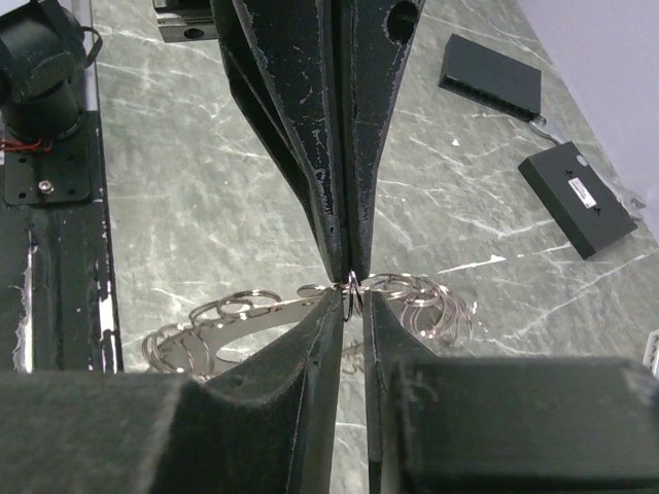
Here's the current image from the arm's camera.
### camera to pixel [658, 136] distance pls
59.8 cm.

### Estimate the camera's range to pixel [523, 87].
66.1 cm.

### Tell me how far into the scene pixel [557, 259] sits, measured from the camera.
56.0 cm.

